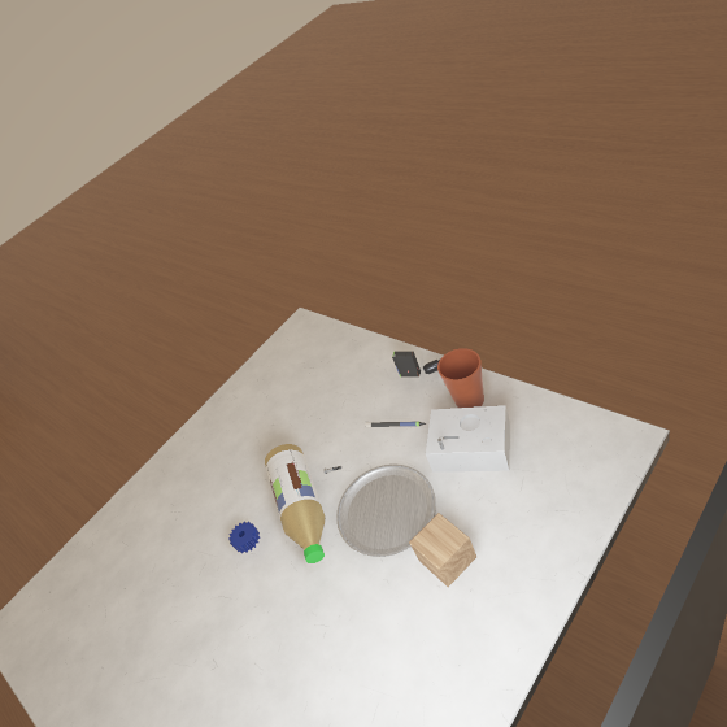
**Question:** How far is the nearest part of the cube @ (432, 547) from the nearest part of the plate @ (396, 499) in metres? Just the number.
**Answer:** 0.019

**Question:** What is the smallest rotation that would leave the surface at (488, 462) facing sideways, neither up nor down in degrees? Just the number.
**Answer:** 0

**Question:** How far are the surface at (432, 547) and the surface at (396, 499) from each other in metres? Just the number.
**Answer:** 0.152

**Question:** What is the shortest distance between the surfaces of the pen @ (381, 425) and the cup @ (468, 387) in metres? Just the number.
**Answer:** 0.062

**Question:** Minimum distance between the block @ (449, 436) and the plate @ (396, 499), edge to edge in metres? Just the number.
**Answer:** 0.017

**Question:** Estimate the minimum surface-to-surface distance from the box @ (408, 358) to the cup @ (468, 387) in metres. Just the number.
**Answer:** 0.087

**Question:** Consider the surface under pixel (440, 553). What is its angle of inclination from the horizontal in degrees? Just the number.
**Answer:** 1

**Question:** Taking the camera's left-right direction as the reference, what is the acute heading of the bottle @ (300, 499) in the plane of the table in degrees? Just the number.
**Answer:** 70

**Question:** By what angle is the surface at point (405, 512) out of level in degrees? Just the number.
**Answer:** 0

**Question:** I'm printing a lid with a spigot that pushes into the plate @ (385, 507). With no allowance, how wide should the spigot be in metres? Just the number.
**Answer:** 0.159

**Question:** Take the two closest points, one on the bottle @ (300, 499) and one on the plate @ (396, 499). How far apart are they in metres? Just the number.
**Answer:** 0.018

